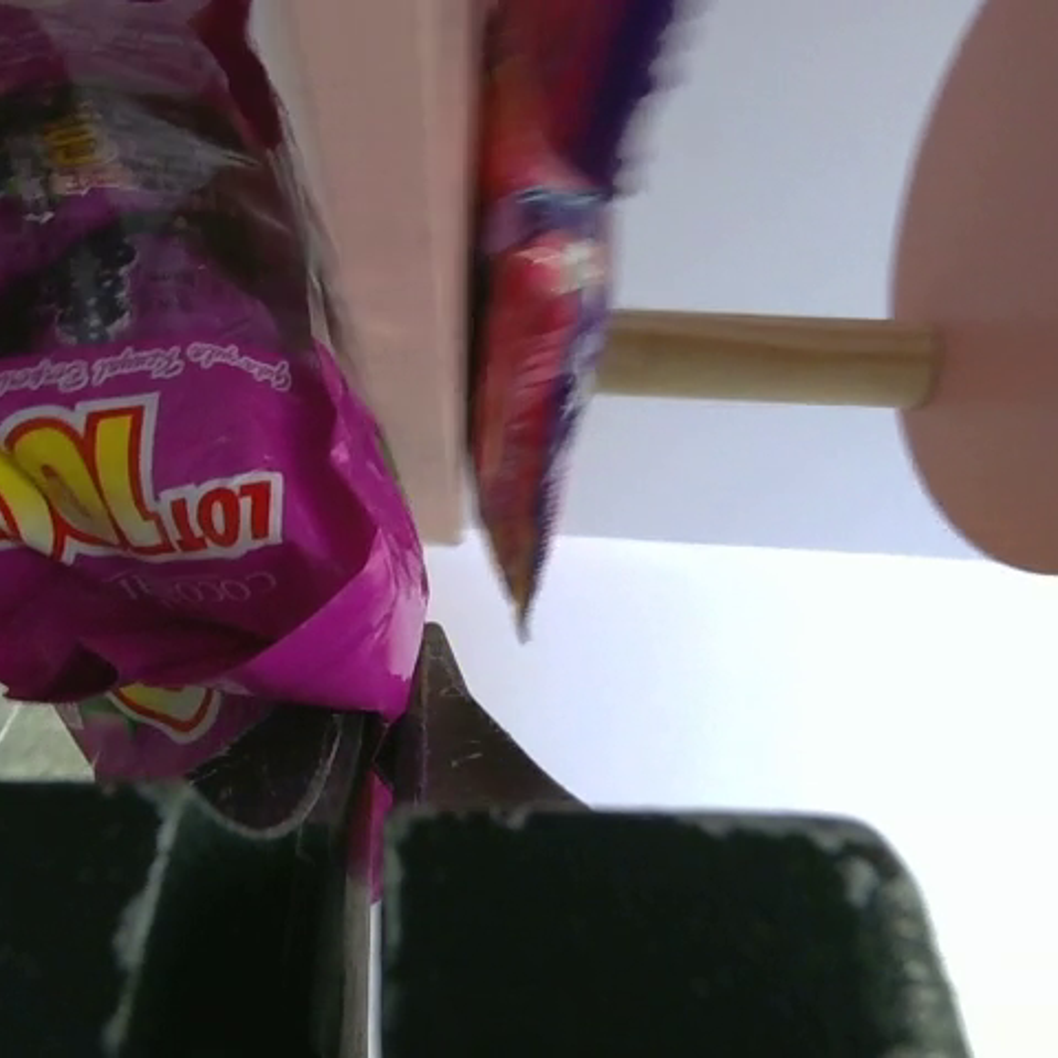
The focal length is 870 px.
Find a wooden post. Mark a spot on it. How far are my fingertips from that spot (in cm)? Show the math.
Where the fingertips would meet: at (399, 637), depth ≈ 14.9 cm
Wooden post: at (768, 360), depth ≈ 28.8 cm
Forward = object depth − fingertip depth = 28.8 − 14.9 = 13.9 cm
Right of the fingertips ≈ 11.8 cm
Down from the fingertips ≈ -7.6 cm
Straight-line distance = √(forward² + right² + down²) = √(13.9² + 11.8² + (-7.6)²) = 19.8 cm
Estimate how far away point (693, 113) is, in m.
0.502
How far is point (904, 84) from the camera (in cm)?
47.3
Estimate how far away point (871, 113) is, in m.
0.491
